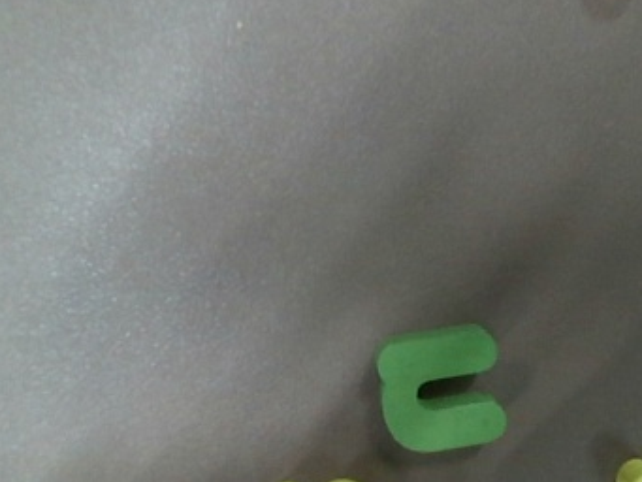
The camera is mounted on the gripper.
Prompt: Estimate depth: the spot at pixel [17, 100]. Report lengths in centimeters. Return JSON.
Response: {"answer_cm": 14.5}

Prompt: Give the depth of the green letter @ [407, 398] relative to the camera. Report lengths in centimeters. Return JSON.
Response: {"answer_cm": 14.2}

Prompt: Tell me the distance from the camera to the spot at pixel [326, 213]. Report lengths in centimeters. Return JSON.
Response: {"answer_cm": 14.7}

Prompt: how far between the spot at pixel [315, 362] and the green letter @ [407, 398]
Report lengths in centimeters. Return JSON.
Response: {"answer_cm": 2.0}

